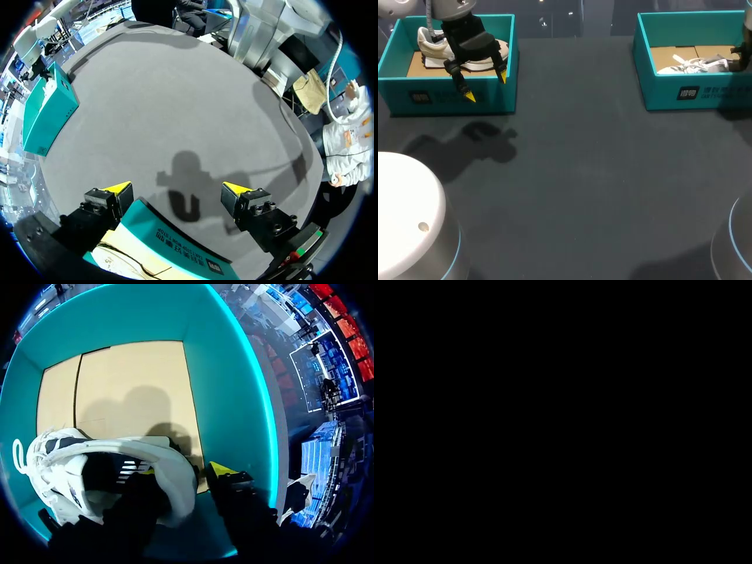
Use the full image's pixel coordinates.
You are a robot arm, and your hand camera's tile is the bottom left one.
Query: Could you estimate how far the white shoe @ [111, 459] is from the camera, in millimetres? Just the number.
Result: 114
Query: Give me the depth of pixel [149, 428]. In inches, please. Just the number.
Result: 7.0
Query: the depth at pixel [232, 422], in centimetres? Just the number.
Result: 11.0
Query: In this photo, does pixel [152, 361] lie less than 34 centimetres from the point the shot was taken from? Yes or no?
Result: Yes.
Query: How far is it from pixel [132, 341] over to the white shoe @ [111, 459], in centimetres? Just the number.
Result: 20.1
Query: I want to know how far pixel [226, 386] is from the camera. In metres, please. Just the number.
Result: 0.110
